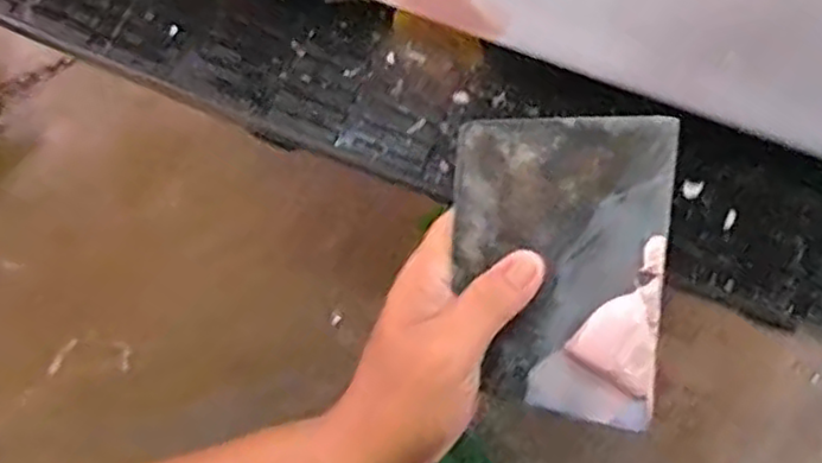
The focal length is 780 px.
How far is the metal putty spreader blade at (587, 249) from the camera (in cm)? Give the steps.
Opposite edges: (571, 117), (573, 418)
Real span ≈ 14.0 cm
Span in the image = √((573 − 571)² + (418 − 117)²) = 301 px
Distance from the camera = focal length × real span / span in the image = 780 × 14.0 / 301 = 36.3 cm
